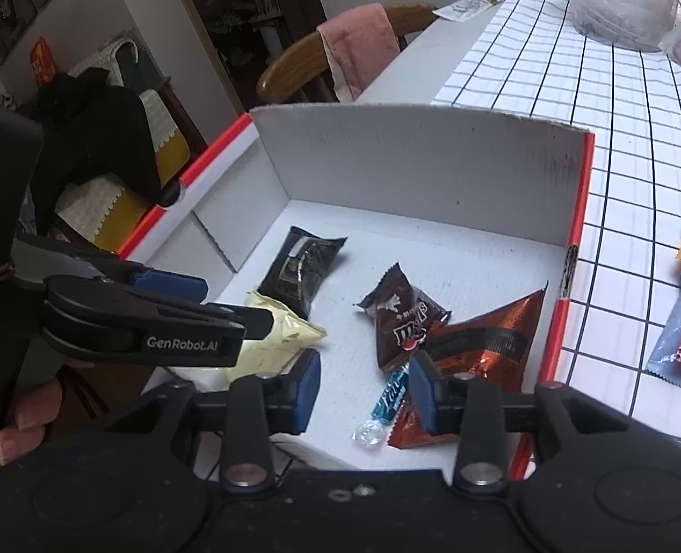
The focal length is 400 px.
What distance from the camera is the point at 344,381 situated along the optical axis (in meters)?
0.264

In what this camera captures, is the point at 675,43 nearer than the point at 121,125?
Yes

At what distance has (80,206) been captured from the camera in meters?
1.357

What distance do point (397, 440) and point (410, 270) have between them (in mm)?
131

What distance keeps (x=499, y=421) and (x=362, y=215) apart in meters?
0.294

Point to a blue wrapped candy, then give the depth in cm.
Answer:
[390,394], 23.8 cm

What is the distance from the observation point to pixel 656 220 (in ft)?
0.827

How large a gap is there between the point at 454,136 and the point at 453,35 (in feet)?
1.498

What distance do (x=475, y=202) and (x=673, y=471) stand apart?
0.259 m

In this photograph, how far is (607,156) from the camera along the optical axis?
1.019 ft

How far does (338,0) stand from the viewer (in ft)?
3.278

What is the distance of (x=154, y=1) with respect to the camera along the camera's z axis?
55.87 inches

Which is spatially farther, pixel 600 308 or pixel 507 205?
pixel 507 205

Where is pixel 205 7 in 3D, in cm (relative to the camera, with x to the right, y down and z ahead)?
(-121.4, -230.3, 274.7)

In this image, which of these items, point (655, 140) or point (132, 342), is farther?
point (655, 140)

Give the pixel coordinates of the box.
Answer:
(427, 153)

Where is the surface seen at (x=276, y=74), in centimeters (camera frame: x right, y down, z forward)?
(-11.8, -35.5, 63.8)

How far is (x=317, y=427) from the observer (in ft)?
0.821

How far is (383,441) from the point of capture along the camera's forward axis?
0.231m
